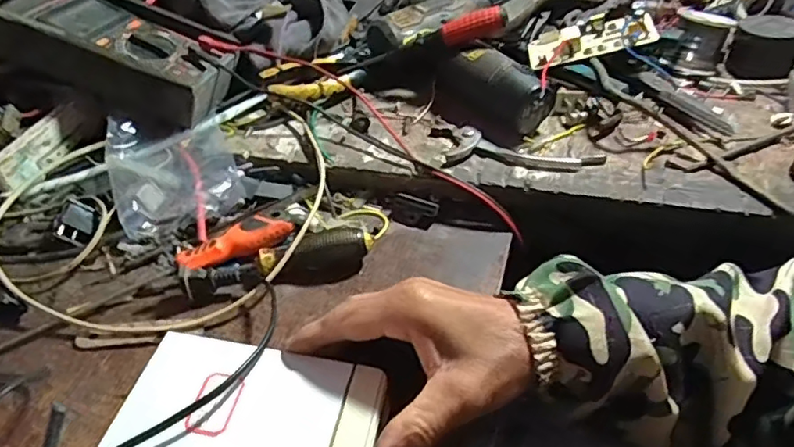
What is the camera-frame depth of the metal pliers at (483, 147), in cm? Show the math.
Edges: (445, 151), (606, 157)
True span across the view ≈ 14.0 cm
Span in pixels = sqrt((606 - 445)^2 + (157 - 151)^2) = 161 px
Focal length ≈ 580 px
Depth = focal length * true span / span in pixels = 580 * 14.0 / 161 = 50.4 cm
